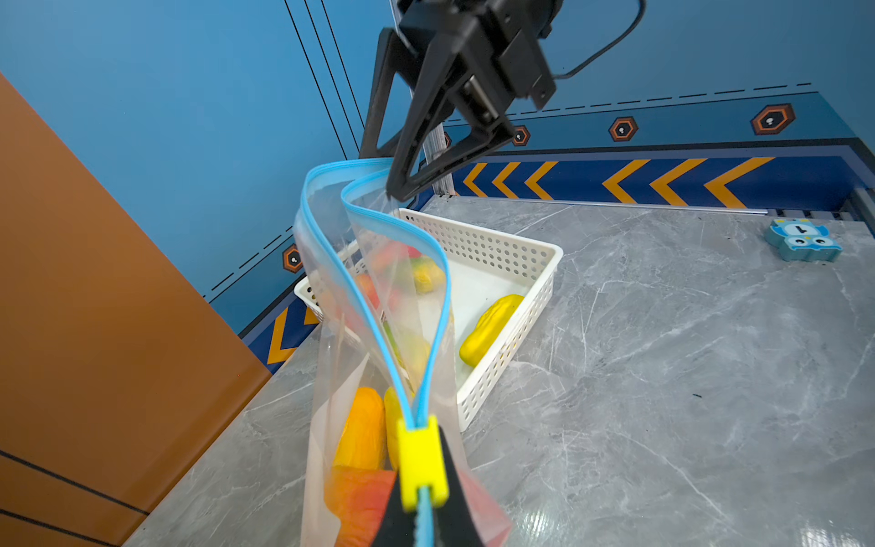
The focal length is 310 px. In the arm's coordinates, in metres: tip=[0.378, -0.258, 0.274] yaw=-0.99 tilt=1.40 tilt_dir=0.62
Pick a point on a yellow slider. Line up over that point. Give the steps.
Yellow slider: at (422, 466)
Going straight down, the gripper lands at: (429, 441)
Offset right in the picture ≈ 0.002 m
Offset up in the picture ≈ -0.013 m
Picture right, in the arm's axes = (cos(yaw), sin(yaw)) = (cos(-0.99), sin(-0.99)) = (0.549, -0.836)
Picture up, in the arm's axes = (-sin(yaw), cos(yaw)) = (0.836, 0.549)
Move = offset right × picture right + offset up × picture up = 0.002 × (0.549, -0.836) + (-0.013) × (0.836, 0.549) = (-0.010, -0.009) m
New position = tip + move = (0.378, -0.258) + (-0.010, -0.009) = (0.368, -0.267) m
Distance to move = √((-0.010)² + (-0.009)²) = 0.013 m
Lined up before the move (within 0.02 m)? 0.013 < 0.02, so yes
